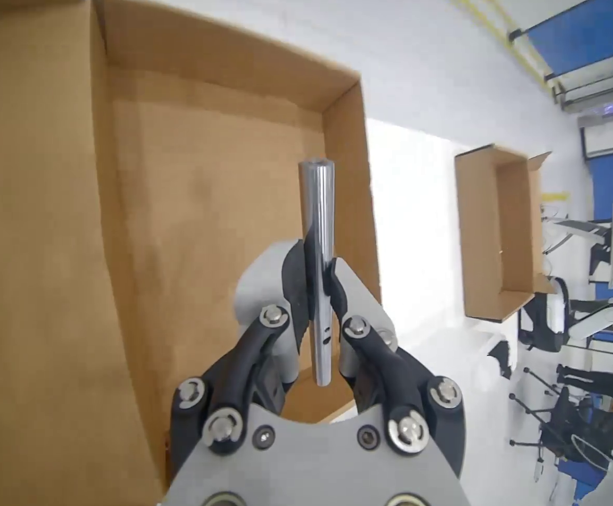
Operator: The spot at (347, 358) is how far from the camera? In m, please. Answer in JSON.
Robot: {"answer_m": 0.088}
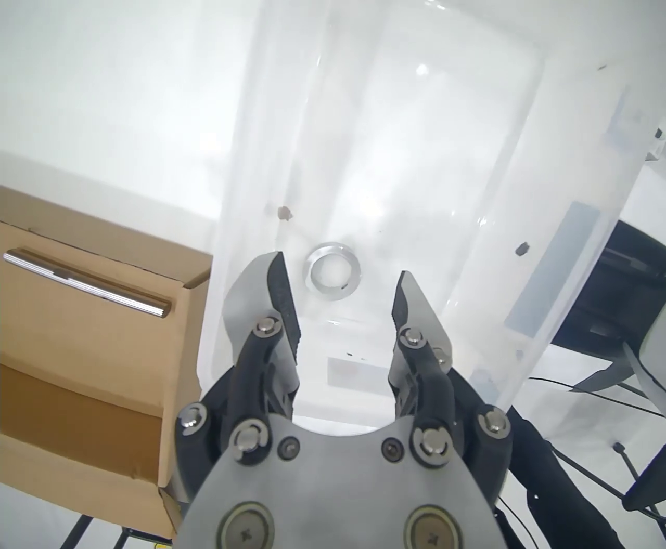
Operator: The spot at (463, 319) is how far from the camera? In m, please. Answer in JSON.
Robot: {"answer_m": 0.241}
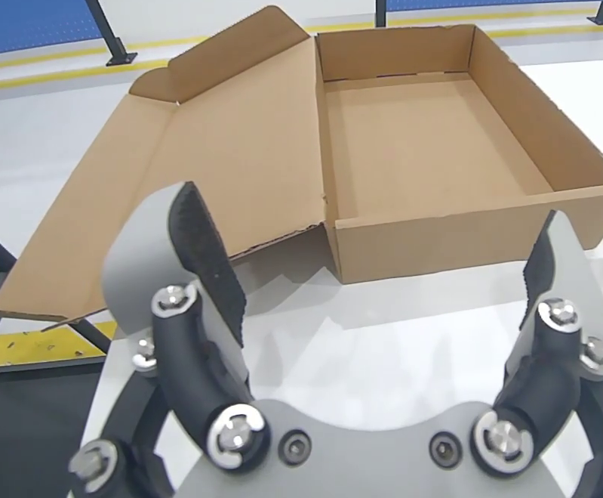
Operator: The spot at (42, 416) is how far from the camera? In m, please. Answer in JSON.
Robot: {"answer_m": 0.760}
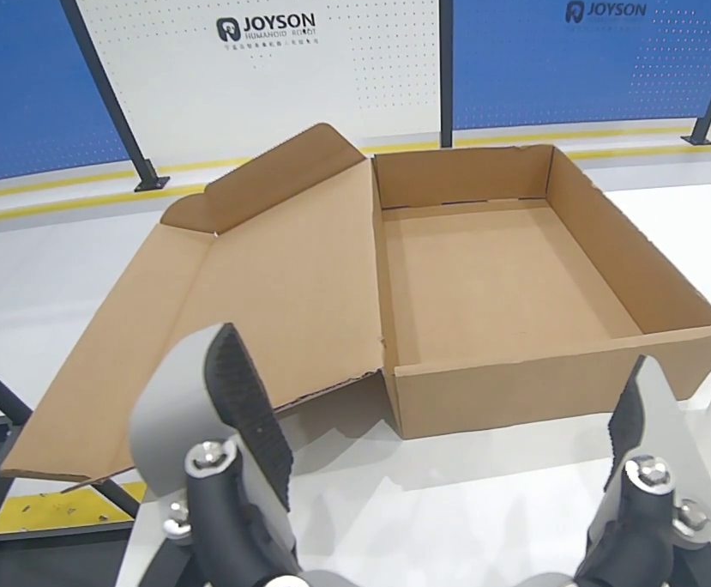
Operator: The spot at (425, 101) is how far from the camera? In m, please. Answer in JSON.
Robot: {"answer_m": 1.755}
